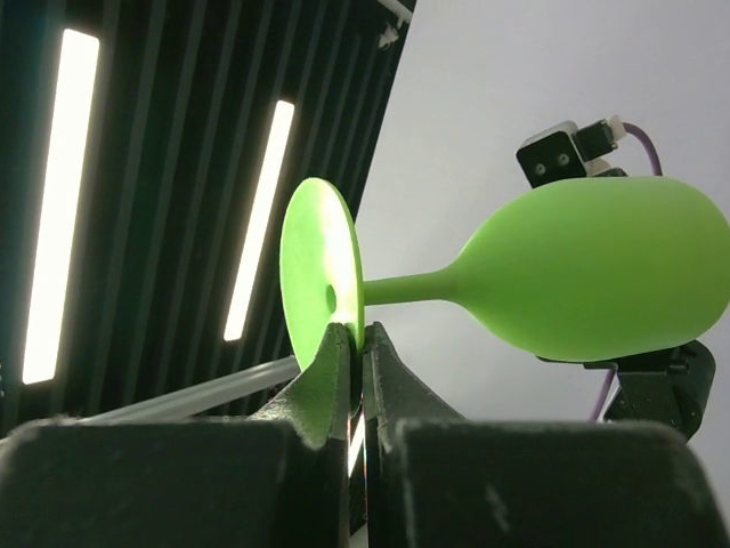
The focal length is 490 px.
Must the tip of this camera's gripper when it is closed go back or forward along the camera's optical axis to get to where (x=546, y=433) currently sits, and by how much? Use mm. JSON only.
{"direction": "back", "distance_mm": 116}

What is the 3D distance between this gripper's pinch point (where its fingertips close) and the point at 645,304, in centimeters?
8.9

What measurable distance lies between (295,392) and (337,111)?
2.513m

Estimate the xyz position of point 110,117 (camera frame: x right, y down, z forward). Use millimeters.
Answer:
(-842, -518, 1621)

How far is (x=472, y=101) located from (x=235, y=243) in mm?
1619

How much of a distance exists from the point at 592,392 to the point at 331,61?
78.93 inches

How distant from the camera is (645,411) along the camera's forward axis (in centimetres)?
36.9

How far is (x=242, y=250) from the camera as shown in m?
2.284

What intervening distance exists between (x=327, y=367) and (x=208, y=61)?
6.473 feet

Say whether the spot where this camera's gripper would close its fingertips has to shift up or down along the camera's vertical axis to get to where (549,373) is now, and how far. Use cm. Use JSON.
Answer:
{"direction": "down", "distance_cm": 14.1}

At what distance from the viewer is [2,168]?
4.861ft

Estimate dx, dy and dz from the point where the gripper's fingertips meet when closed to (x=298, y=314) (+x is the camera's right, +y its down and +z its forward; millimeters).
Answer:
(-23, -2, 33)

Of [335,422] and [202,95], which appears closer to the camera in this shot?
[335,422]

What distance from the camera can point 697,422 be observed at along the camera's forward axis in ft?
1.154

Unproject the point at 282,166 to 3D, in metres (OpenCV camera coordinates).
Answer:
(-0.384, -0.501, 2.296)

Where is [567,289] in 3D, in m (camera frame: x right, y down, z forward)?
(0.061, 0.005, 0.149)

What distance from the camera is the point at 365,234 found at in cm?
95.5

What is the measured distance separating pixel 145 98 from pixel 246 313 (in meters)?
1.136

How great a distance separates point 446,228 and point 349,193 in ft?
6.532

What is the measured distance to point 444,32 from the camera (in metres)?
0.833

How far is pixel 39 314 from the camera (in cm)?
162.6

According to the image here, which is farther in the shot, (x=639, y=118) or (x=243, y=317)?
(x=243, y=317)

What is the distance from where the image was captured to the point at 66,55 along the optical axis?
144.9 centimetres

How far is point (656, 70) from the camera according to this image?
0.672m

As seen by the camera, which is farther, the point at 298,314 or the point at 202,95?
the point at 202,95

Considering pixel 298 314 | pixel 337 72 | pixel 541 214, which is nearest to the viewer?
pixel 541 214

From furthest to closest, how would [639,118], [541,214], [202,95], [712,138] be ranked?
[202,95], [639,118], [712,138], [541,214]
